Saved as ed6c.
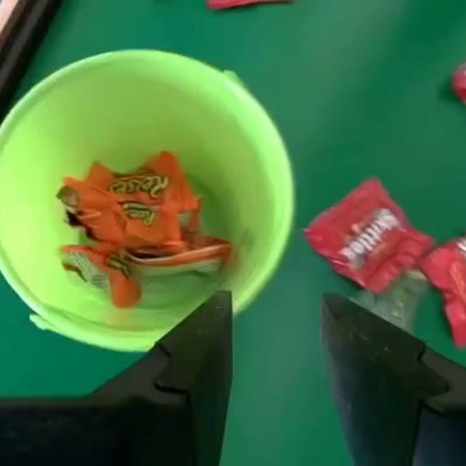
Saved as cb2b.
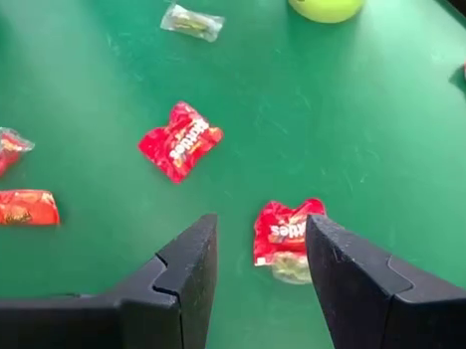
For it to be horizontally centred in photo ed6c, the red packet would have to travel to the left.
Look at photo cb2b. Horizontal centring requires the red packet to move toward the right.
